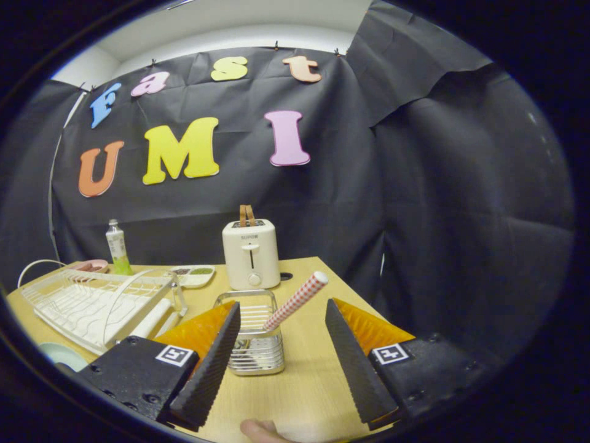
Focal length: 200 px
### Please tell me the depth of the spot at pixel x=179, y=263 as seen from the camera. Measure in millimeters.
Somewhere near 699 millimeters.

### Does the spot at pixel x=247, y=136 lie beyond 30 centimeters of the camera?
Yes

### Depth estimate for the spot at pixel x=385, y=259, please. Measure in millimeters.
Looks like 860 millimeters.

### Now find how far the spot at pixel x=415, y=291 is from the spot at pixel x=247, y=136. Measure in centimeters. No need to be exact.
I'd say 100 centimeters.

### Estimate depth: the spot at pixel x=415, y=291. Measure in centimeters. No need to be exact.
About 63 centimeters from the camera.

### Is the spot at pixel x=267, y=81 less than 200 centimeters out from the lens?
Yes

